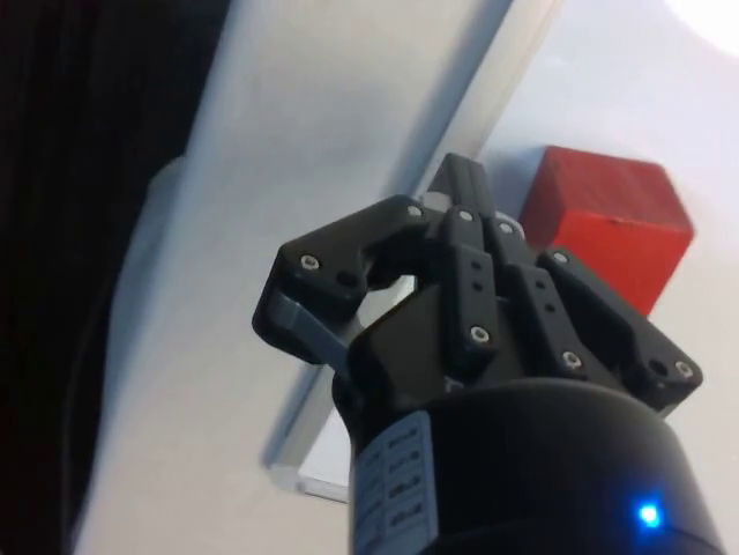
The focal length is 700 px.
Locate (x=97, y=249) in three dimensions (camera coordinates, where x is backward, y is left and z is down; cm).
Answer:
(-138.2, 53.6, -8.0)

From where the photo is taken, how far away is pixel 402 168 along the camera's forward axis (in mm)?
310

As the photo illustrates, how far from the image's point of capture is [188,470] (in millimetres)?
454

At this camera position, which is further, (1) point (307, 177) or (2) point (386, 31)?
(1) point (307, 177)

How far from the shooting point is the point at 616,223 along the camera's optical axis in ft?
0.845

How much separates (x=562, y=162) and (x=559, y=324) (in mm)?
150

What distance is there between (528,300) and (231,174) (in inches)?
7.77

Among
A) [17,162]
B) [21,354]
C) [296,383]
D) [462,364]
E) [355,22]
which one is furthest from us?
[21,354]

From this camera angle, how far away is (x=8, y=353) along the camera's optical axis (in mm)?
1551

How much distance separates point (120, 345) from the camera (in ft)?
1.402

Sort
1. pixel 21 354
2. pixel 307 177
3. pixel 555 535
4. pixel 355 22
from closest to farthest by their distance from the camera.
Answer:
1. pixel 555 535
2. pixel 355 22
3. pixel 307 177
4. pixel 21 354

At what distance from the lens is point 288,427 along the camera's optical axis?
0.423 m

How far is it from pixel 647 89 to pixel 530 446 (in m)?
0.215

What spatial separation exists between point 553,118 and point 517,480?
215 mm

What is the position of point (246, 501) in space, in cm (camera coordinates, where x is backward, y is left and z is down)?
(-47.0, 8.3, 14.0)

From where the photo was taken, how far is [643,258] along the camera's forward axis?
0.266m

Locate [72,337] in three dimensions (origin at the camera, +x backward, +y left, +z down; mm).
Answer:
(-1532, 648, 101)

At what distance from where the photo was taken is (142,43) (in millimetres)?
1127

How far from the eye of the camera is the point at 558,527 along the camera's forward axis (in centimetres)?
9.6

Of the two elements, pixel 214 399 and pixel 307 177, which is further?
pixel 214 399

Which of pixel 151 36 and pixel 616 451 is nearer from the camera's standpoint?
pixel 616 451

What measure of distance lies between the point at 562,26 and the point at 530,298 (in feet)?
0.489
